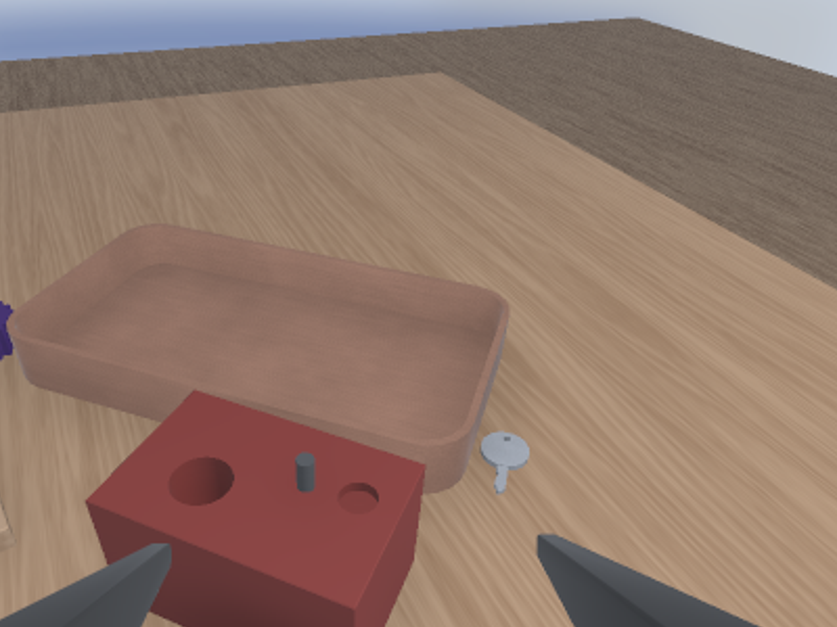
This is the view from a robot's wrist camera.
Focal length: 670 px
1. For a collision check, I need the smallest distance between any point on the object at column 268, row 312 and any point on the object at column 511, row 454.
0.4 centimeters
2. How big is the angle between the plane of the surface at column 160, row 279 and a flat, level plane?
0 deg
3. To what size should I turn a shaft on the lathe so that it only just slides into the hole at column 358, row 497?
1.6 centimeters
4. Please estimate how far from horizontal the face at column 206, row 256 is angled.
90 deg
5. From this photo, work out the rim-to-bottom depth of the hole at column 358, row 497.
0.5 centimeters
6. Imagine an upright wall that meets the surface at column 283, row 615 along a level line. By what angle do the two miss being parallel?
0 deg
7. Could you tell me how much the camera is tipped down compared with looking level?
33 deg
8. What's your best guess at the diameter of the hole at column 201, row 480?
2.5 centimeters
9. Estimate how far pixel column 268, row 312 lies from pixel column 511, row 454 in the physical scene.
19.9 centimeters
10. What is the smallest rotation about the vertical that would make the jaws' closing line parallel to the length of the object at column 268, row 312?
21 deg
